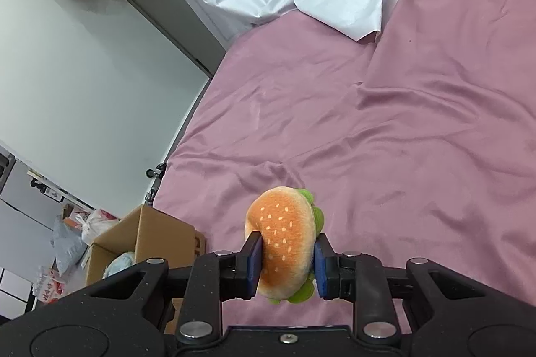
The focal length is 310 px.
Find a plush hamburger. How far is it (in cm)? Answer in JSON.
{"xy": [285, 216], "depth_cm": 13.4}
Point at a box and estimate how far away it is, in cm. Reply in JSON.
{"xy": [150, 233], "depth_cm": 30.4}
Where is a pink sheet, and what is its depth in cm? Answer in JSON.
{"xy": [460, 142], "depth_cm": 22.9}
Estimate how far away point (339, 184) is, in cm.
28.9
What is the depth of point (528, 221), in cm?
15.2
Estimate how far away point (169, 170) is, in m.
0.52
